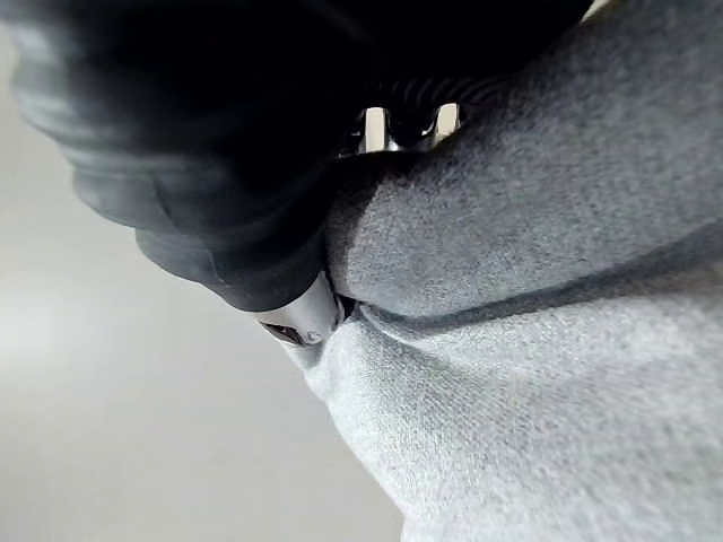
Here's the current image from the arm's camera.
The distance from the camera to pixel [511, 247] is seven centimetres.
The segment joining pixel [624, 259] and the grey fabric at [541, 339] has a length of two centimetres.
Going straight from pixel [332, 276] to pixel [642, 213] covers six centimetres.
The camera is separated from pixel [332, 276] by eight centimetres.
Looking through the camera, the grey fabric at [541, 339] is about seven centimetres away.
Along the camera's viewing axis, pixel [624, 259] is six centimetres out.
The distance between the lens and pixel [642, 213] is six centimetres.
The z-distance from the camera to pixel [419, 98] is six centimetres.
